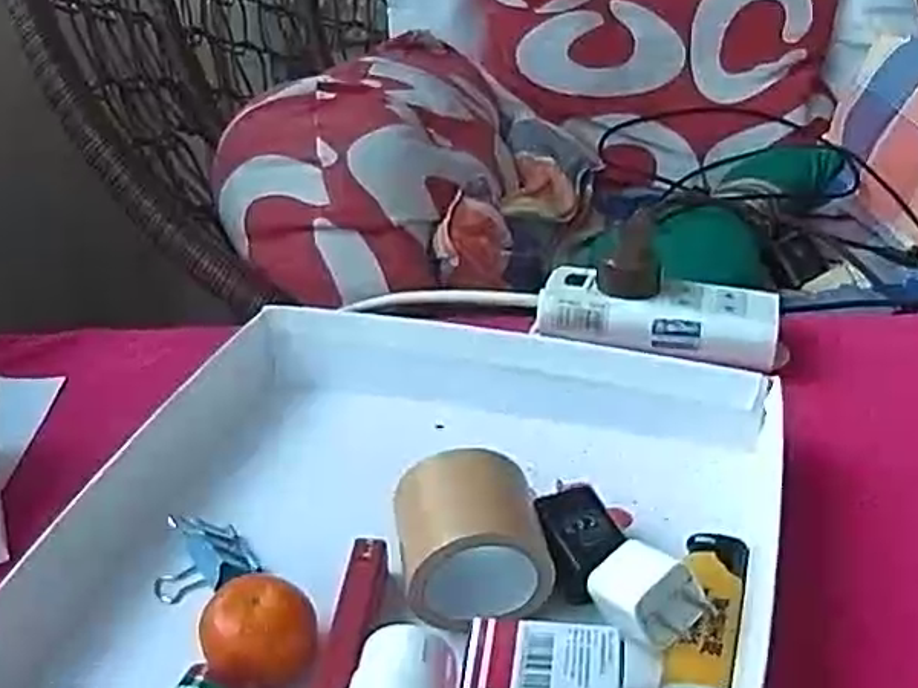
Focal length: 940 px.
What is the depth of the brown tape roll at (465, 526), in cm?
32.2
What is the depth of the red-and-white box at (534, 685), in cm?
28.2
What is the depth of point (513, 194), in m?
0.671
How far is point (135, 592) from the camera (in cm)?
35.0
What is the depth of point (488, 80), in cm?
81.7
